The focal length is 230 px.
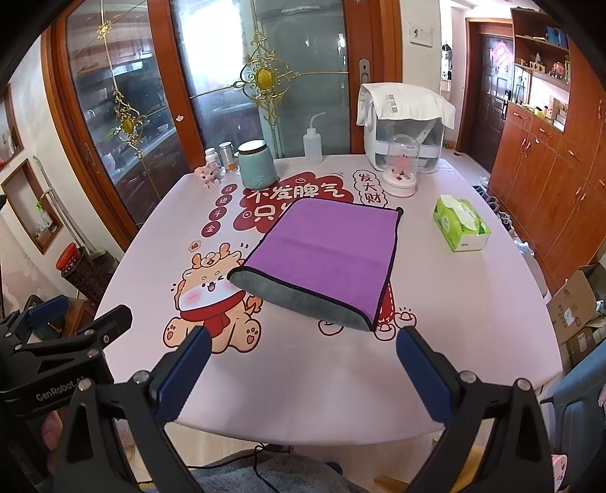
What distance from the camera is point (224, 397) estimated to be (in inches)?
12.32

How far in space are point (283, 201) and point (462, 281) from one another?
1.650 ft

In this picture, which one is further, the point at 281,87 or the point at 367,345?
the point at 281,87

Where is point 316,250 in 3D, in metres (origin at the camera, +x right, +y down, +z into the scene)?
(0.027, -0.021, 0.498)

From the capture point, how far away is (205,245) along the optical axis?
0.555 meters

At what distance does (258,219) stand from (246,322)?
0.294 m

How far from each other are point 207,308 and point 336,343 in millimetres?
258

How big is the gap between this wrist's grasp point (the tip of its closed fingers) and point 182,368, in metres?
0.072

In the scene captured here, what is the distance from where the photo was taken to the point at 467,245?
438mm

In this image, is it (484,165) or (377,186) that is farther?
(484,165)

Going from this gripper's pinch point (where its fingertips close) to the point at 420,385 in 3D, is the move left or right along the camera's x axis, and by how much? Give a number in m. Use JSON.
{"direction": "right", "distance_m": 0.050}

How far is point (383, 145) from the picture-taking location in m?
0.626

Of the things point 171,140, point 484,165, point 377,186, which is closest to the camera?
point 377,186

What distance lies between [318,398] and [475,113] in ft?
11.755

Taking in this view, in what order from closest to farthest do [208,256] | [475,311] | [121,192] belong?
[475,311]
[208,256]
[121,192]

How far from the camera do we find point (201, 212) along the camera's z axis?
0.660 metres

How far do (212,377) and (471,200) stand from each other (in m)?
0.835

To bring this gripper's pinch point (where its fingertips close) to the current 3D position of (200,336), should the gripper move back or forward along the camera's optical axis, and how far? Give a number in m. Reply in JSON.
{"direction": "back", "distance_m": 0.030}

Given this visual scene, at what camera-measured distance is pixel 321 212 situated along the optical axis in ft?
1.918

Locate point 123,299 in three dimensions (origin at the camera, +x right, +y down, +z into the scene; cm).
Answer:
(-46.8, 10.1, 46.1)

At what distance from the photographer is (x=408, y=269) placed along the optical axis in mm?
444

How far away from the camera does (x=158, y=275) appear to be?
50.1 centimetres

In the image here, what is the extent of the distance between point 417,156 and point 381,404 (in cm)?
59.8

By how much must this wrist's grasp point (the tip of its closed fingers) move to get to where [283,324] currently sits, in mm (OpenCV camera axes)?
(-37, 75, 267)

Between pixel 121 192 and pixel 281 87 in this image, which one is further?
pixel 121 192

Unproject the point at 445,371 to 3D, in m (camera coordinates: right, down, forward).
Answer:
(0.055, 0.043, 0.070)

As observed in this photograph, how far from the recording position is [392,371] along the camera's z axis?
320 mm
